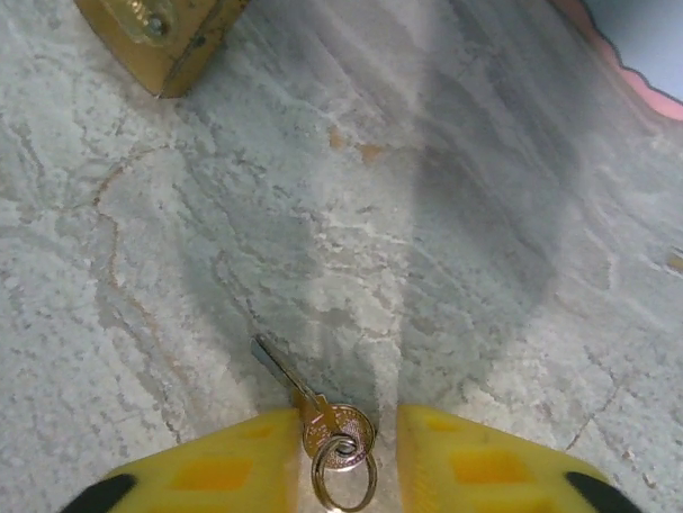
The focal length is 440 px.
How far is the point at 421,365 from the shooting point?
0.093m

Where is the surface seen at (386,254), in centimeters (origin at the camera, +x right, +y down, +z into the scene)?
(0.9, 0.0, 9.2)

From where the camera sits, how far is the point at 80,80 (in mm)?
92

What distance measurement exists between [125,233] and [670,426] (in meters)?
0.123

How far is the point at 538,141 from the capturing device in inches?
3.51

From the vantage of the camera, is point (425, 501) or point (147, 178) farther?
point (147, 178)

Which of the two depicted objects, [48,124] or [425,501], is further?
[48,124]

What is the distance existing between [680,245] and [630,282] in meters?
0.012

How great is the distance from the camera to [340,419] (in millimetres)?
91

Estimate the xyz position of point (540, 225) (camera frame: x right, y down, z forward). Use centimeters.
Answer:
(4.1, -0.6, 9.0)

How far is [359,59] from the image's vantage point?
0.089m

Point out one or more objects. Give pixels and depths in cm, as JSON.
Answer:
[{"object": "key", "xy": [312, 402], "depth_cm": 9.2}]

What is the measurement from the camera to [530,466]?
65 millimetres

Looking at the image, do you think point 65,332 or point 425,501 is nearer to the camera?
point 425,501

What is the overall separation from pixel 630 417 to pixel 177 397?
97 mm

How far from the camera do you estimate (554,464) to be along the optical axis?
2.56 inches

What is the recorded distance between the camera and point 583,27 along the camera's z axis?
8.7 cm

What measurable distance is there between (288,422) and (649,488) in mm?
79
